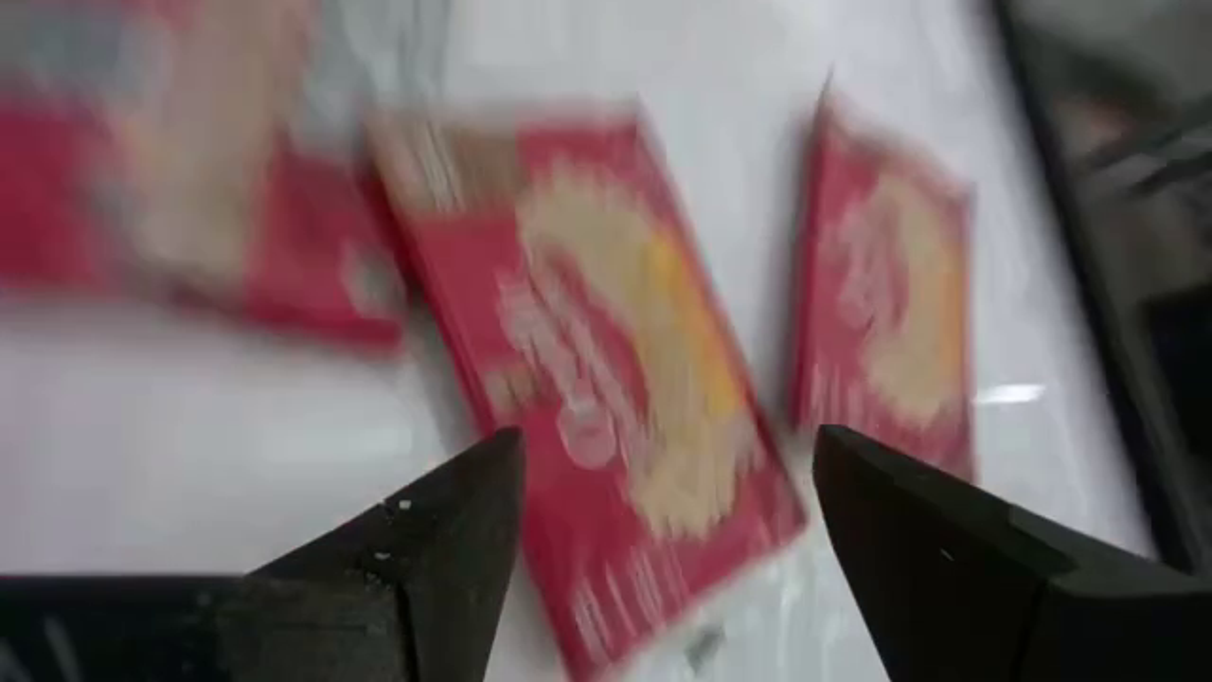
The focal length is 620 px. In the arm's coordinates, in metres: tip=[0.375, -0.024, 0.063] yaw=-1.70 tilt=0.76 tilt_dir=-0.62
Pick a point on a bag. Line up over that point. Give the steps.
Bag: at (625, 379)
Where the gripper would land: (584, 467)
Gap right in the picture: about 0.012 m
Gap up in the picture: about 0.023 m
Picture right, in the arm's axes = (cos(yaw), sin(yaw)) = (cos(-1.70), sin(-1.70)) = (-0.129, -0.992)
Picture up, in the arm's axes = (-sin(yaw), cos(yaw)) = (0.992, -0.129)
Move = gap right * picture right + gap up * picture up = 0.012 * (-0.129, -0.992) + 0.023 * (0.992, -0.129) = (0.021, -0.015) m
New position = tip + move = (0.375, -0.024) + (0.021, -0.015) = (0.396, -0.039) m
Length of the move = sqrt(0.021^2 + (-0.015)^2) = 0.026 m
Lined up before moving (within 0.02 m)? 0.026 >= 0.02, so no
